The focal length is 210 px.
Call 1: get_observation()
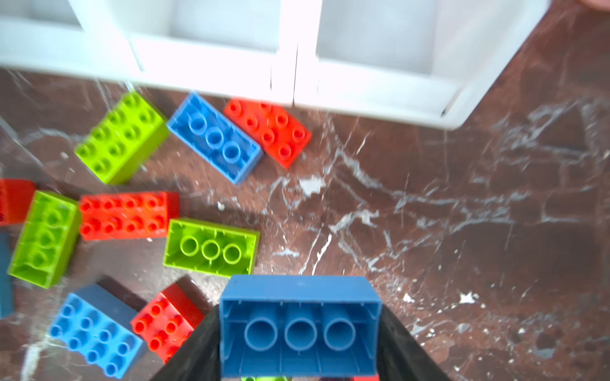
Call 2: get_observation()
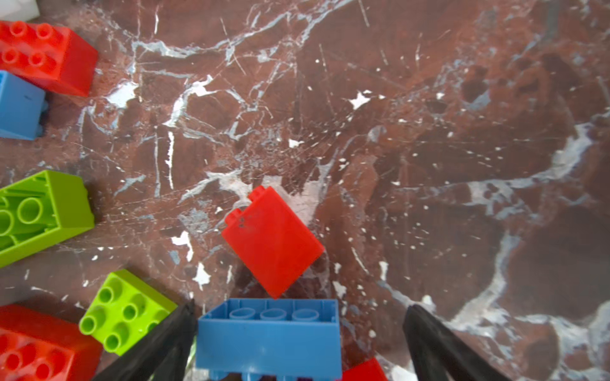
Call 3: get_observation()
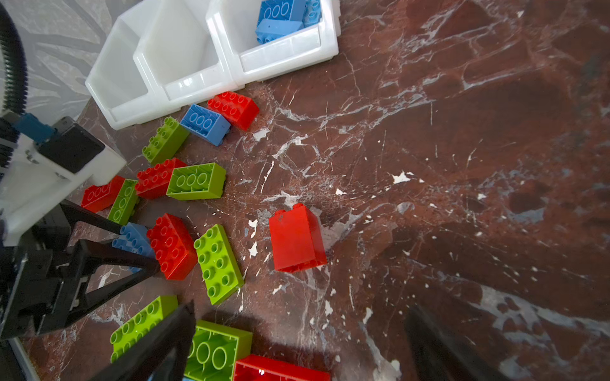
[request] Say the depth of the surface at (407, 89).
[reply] about 7.8 inches
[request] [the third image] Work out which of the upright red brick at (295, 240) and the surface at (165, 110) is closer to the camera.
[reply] the upright red brick at (295, 240)
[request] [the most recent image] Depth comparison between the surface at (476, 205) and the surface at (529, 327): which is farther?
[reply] the surface at (476, 205)
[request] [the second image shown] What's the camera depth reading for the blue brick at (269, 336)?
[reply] about 3.4 inches
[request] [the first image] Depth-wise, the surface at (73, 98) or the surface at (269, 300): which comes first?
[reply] the surface at (269, 300)
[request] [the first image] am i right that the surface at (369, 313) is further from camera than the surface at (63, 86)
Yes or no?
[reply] no
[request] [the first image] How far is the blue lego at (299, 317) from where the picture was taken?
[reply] about 3.2 inches
